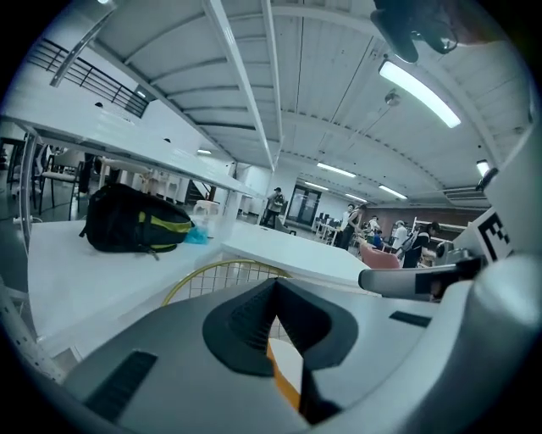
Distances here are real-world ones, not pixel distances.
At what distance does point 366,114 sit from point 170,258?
3.001 m

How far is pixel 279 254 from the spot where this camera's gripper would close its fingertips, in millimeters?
440

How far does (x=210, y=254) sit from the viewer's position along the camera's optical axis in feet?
1.900

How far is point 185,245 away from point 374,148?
3.415 m

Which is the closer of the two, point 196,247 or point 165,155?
point 165,155

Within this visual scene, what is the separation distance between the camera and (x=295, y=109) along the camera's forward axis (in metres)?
2.114

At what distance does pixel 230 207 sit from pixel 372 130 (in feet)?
9.868

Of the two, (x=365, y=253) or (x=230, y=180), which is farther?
(x=365, y=253)

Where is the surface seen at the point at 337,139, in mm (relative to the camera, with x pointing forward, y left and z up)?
(2564, -1523, 1810)

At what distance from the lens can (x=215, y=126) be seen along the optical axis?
846 mm

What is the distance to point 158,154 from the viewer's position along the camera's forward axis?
209 millimetres

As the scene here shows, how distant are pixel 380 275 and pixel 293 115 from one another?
301.5cm

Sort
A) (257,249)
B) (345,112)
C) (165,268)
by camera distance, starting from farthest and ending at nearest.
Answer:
(345,112)
(257,249)
(165,268)

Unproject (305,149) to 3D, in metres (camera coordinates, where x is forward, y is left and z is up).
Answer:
(3.604, -0.998, 2.044)

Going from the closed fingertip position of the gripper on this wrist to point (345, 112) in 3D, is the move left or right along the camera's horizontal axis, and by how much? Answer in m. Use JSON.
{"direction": "right", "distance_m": 1.282}

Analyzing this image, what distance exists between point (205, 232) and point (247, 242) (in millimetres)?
277

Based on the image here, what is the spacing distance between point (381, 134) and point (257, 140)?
2613 mm

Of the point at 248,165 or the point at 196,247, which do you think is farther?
the point at 248,165

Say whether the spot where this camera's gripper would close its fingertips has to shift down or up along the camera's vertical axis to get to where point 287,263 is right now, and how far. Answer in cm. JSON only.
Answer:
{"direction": "down", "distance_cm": 12.6}

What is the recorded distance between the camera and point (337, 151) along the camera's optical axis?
3.046 meters

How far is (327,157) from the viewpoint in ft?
11.809

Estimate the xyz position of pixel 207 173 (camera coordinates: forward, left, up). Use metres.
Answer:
(0.409, 0.230, 0.151)

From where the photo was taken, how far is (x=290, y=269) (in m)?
0.454

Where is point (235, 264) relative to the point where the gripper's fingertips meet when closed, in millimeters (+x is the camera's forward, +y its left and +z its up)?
(328, 144, -123)

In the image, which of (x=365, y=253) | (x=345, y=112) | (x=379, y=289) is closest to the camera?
(x=379, y=289)

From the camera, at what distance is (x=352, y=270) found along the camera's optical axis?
0.545m

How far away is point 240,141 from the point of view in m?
1.065
